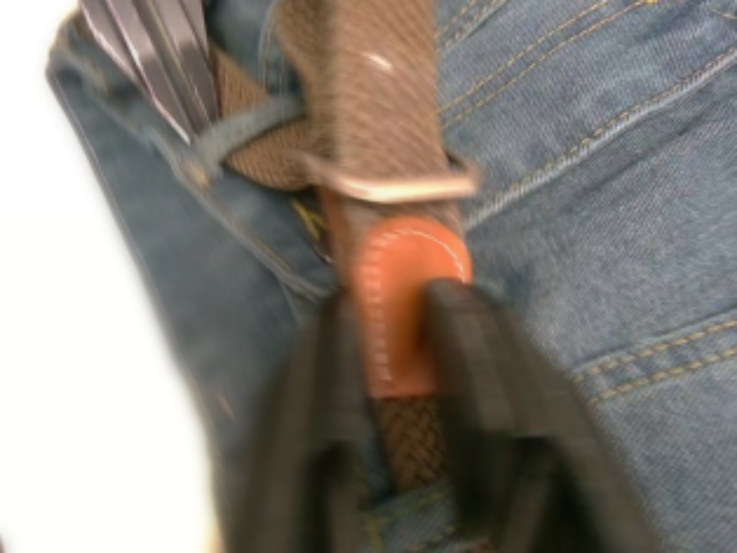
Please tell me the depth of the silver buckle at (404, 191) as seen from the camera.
3.9 inches

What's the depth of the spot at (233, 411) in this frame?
4.8 inches

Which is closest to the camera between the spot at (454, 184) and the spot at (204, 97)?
the spot at (454, 184)

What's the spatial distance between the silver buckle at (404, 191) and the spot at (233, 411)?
2.9 inches

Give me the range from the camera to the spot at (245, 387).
4.8 inches

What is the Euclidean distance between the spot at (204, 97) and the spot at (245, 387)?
3.8 inches

